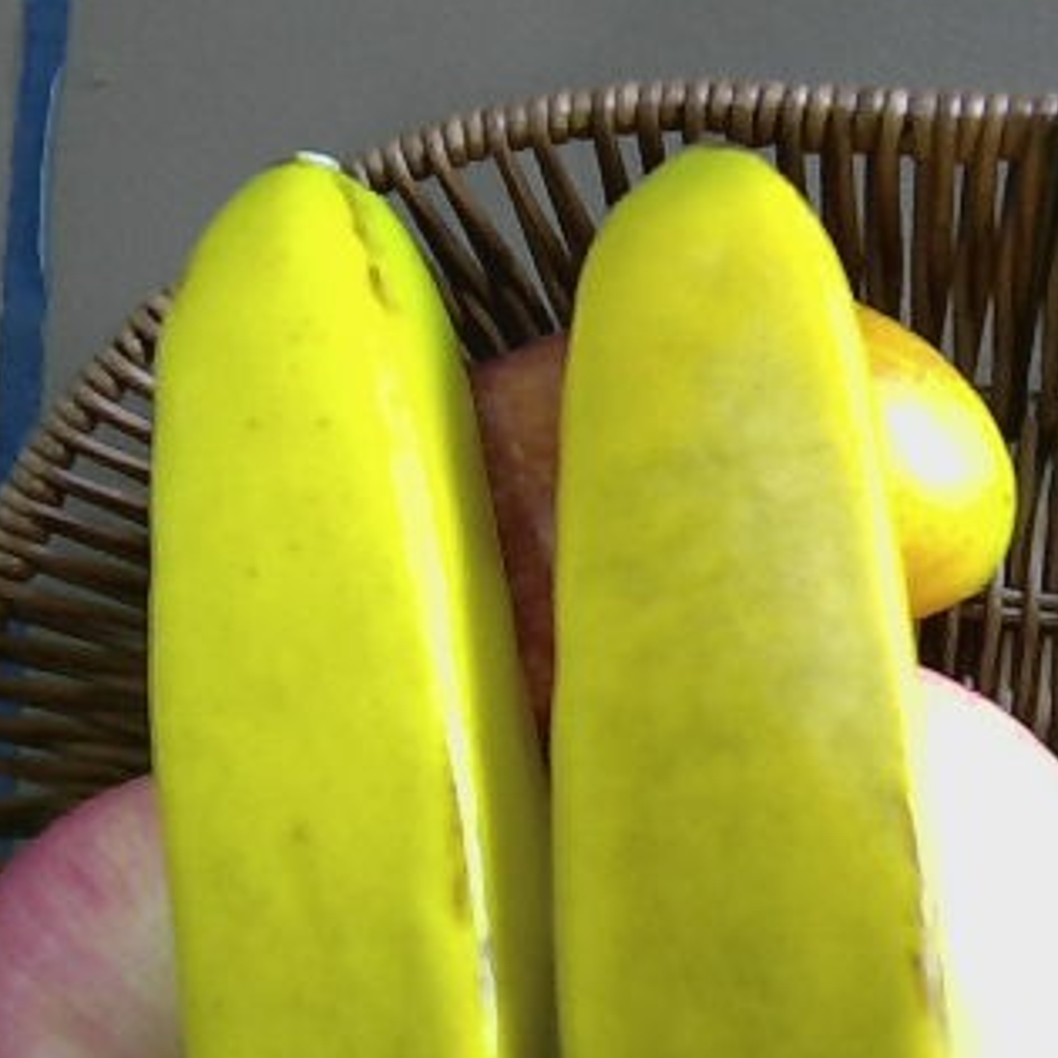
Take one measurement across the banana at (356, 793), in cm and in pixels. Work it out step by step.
True span ~ 4.0 cm
Endpoints: (163, 812), (541, 775)
Span in pixels = sqrt((541 - 163)**2 + (812 - 775)**2) = 380 px
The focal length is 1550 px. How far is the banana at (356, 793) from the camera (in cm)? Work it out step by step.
Distance = focal length * true span / span in pixels = 1550 * 4.0 / 380 = 16.3 cm
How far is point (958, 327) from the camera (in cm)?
23.4
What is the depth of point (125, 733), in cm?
25.2
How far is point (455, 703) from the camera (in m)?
0.159
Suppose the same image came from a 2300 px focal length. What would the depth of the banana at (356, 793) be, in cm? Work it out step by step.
Distance = focal length * true span / span in pixels = 2300 * 4.0 / 380 = 24.2 cm
